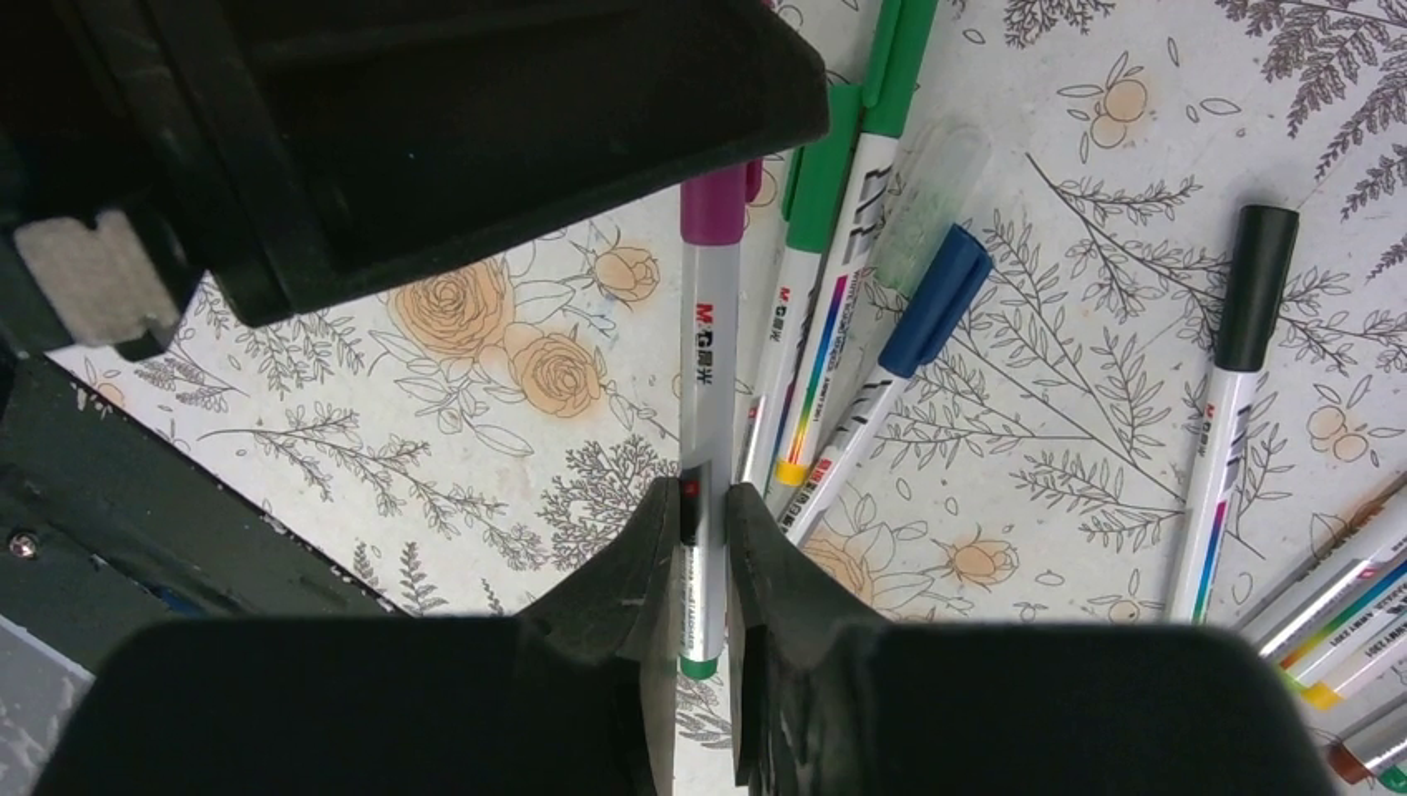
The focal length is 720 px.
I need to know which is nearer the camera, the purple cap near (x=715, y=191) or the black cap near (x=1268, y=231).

the purple cap

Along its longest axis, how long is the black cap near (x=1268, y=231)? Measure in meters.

about 0.040 m

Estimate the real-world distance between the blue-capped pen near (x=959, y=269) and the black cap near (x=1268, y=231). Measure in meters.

about 0.072 m

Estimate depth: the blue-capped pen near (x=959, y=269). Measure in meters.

about 0.185 m

